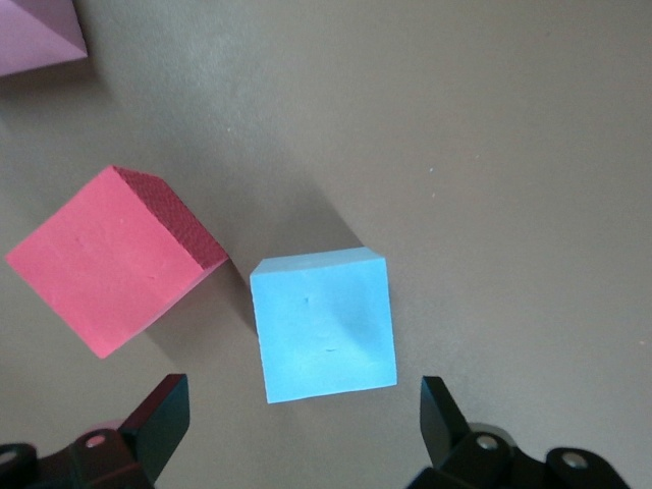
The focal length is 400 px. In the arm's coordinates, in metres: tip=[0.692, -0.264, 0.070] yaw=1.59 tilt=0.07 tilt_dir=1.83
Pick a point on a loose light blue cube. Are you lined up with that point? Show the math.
Loose light blue cube: at (324, 326)
Going straight down, the gripper lands at: (304, 384)
Offset right in the image ≈ 0.009 m
Offset up in the image ≈ 0.026 m
Image right, in the arm's axes = (cos(yaw), sin(yaw)) = (cos(1.59), sin(1.59)) = (-0.019, 1.000)
Image up, in the arm's axes = (-sin(yaw), cos(yaw)) = (-1.000, -0.019)
Move = offset right × image right + offset up × image up = 0.009 × (-0.019, 1.000) + 0.026 × (-1.000, -0.019) = (-0.026, 0.009) m
Target = tip + move = (0.692, -0.264) + (-0.026, 0.009) = (0.666, -0.255) m
Distance to move = √((-0.026)² + 0.009²) = 0.028 m
Lined up (within 0.02 m)? 0.028 ≥ 0.02, so no
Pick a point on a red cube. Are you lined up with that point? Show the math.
Red cube: at (112, 260)
Going straight down, the gripper lands at: (304, 384)
Offset right in the image ≈ -0.082 m
Offset up in the image ≈ 0.059 m
Image right, in the arm's axes = (cos(yaw), sin(yaw)) = (cos(1.59), sin(1.59)) = (-0.019, 1.000)
Image up, in the arm's axes = (-sin(yaw), cos(yaw)) = (-1.000, -0.019)
Move = offset right × image right + offset up × image up = -0.082 × (-0.019, 1.000) + 0.059 × (-1.000, -0.019) = (-0.057, -0.083) m
Target = tip + move = (0.692, -0.264) + (-0.057, -0.083) = (0.635, -0.347) m
Distance to move = √((-0.057)² + (-0.083)²) = 0.101 m
Lined up (within 0.02 m)? 0.101 ≥ 0.02, so no
